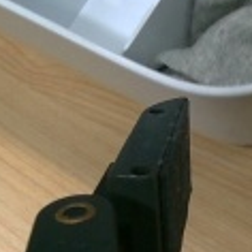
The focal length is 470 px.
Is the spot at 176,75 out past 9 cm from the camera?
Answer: yep
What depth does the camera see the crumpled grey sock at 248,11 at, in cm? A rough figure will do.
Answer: 16
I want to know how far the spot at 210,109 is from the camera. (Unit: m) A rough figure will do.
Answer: 0.14
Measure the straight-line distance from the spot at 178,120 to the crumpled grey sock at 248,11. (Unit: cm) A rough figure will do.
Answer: 9
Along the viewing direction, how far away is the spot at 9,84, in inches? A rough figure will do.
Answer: 9
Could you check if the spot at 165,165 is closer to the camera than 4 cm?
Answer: nope
